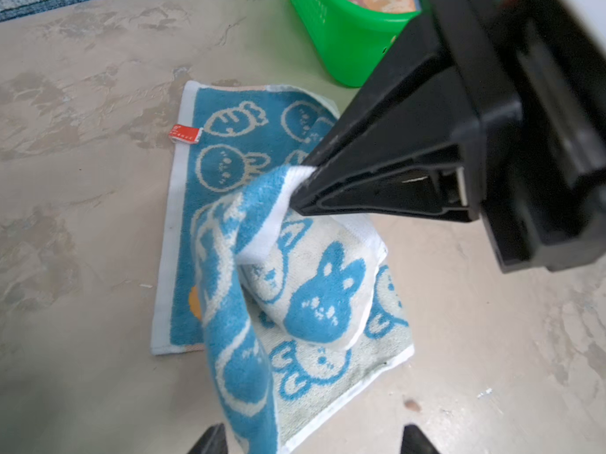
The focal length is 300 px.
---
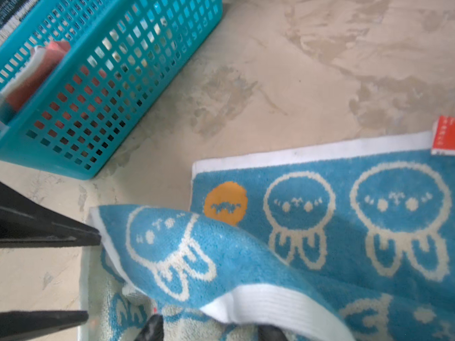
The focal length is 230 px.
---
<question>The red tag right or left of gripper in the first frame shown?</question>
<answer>Left.</answer>
